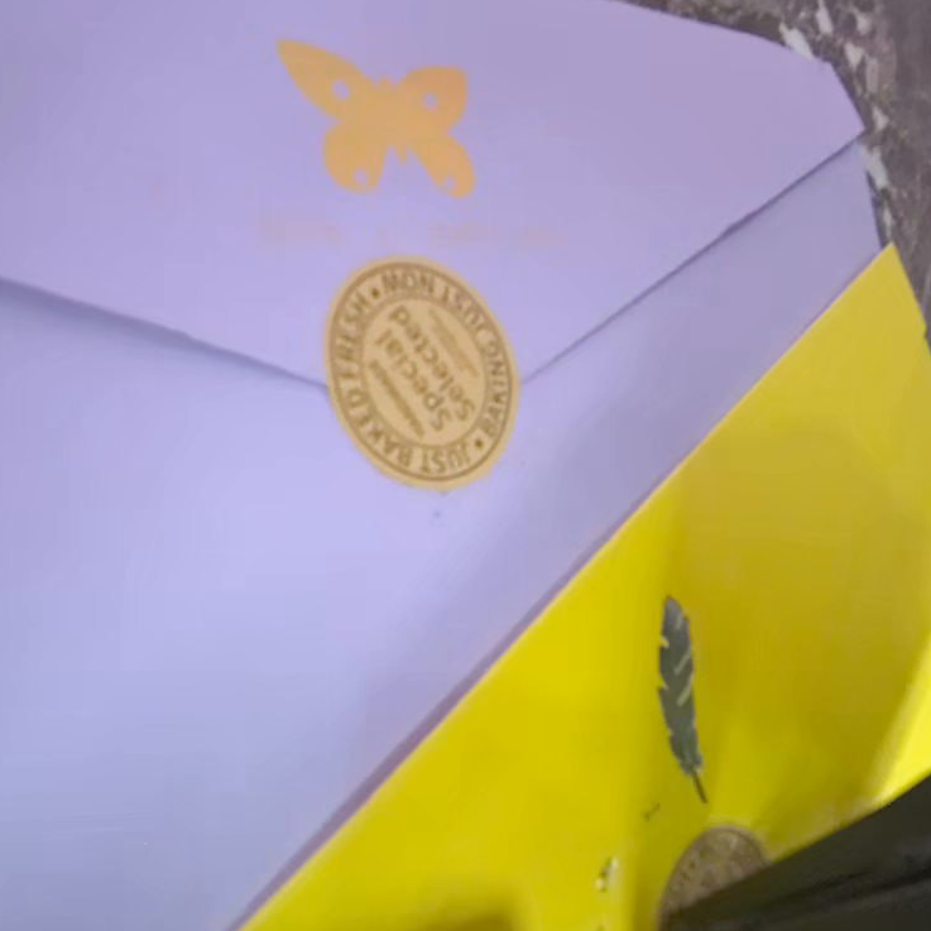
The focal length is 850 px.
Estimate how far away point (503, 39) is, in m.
0.12
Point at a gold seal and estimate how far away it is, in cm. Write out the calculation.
Location: (421, 373)
Edge pixels: (421, 260), (421, 486)
Span in pixels = 486 - 260 = 226 px
Physical span: about 2.5 cm
Distance = focal length * physical span / span in pixels = 850 * 2.5 / 226 = 9.4 cm
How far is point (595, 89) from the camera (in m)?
0.13
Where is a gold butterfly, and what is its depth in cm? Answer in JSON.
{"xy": [387, 115], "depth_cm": 10.1}
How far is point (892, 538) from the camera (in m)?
0.16
